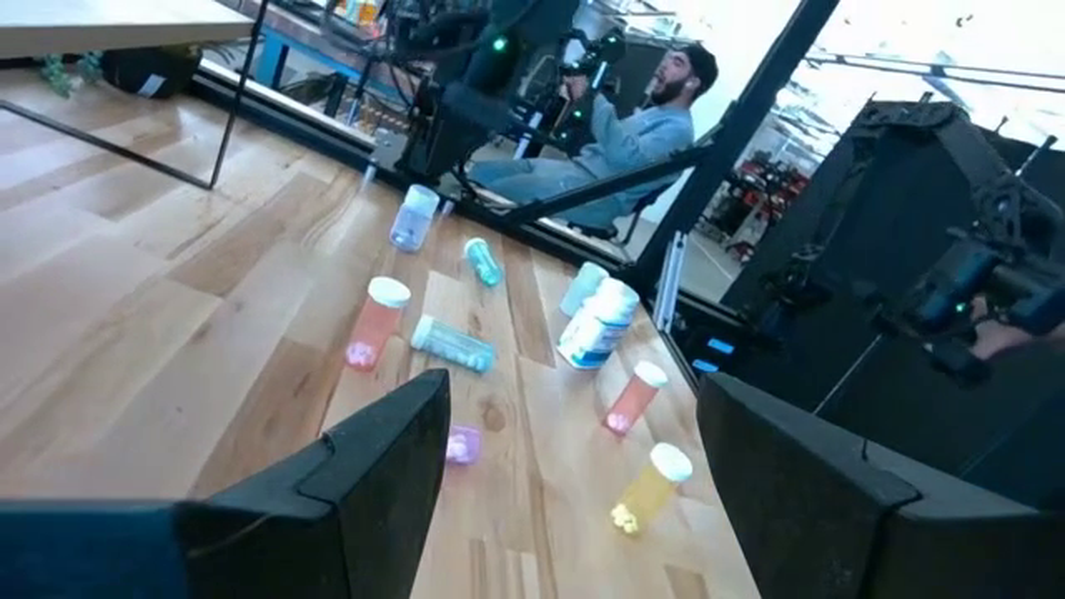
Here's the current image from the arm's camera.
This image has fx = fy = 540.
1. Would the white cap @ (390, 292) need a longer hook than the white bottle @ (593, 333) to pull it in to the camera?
No.
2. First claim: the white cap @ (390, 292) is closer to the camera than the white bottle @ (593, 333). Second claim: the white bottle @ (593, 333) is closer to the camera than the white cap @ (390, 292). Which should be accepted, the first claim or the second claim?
The first claim.
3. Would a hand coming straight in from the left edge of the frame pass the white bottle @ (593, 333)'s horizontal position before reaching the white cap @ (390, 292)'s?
No.
